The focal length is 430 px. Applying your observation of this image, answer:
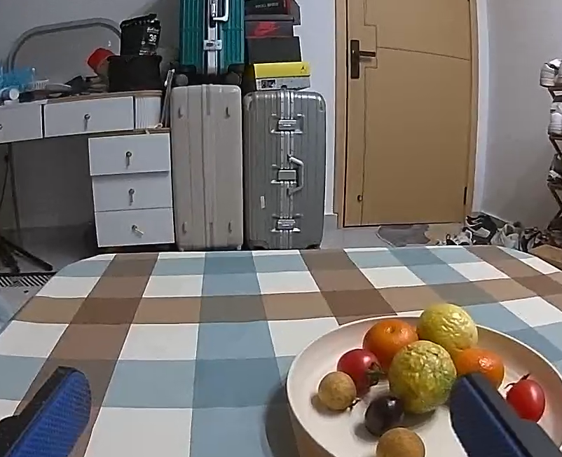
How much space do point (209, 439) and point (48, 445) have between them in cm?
18.7

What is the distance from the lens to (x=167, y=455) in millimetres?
227

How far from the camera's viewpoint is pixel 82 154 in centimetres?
203.9

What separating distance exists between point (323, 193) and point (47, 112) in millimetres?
1243

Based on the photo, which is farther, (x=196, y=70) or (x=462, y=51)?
(x=462, y=51)

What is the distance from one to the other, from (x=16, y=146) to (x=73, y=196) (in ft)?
1.401

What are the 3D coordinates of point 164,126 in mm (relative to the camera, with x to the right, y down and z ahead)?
(-488, -432, 1737)

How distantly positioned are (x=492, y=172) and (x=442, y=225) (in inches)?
18.91

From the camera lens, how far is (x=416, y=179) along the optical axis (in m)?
2.531

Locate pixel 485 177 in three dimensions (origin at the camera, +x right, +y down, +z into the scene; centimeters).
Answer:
(132.5, -33.8, 257.0)

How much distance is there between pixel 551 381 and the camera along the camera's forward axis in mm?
255

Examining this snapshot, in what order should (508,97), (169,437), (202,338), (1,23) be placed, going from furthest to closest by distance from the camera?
(508,97)
(1,23)
(202,338)
(169,437)

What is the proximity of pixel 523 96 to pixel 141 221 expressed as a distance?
2161 millimetres

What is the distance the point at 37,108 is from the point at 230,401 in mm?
1707

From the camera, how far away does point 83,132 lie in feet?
5.316

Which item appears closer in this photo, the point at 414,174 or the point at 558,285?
the point at 558,285

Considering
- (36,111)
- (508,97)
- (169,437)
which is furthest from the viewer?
(508,97)

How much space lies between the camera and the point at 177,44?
1825 millimetres

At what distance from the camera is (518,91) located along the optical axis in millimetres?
2158

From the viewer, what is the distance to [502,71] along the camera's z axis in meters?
2.275

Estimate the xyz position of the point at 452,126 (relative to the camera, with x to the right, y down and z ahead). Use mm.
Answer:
(1064, -639, 2486)

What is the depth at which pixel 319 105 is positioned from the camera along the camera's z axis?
1773 millimetres
